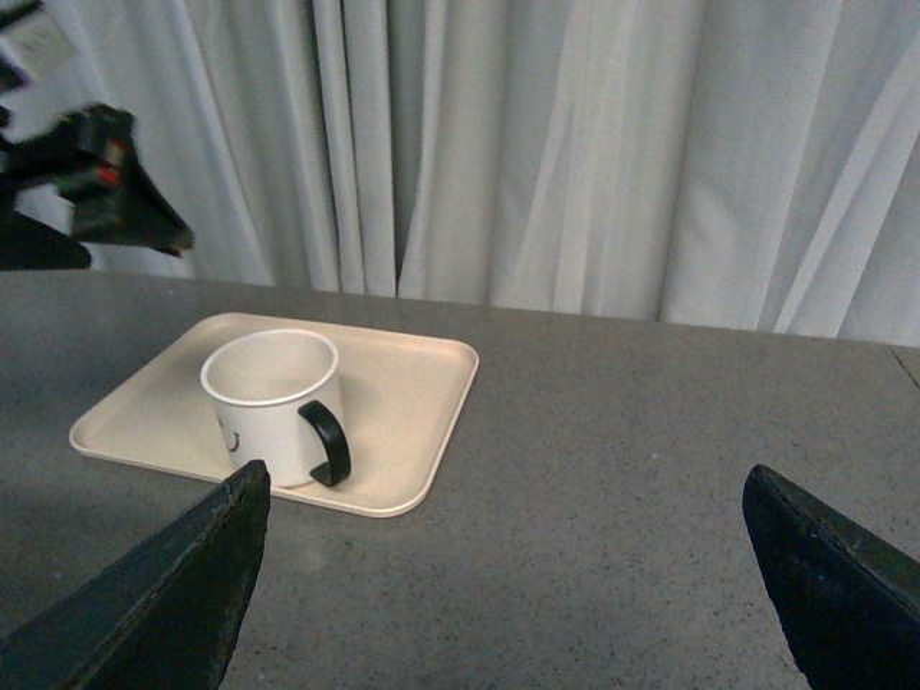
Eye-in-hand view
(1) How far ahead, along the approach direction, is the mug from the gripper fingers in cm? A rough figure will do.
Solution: 30
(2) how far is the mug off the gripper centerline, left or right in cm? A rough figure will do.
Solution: left by 16
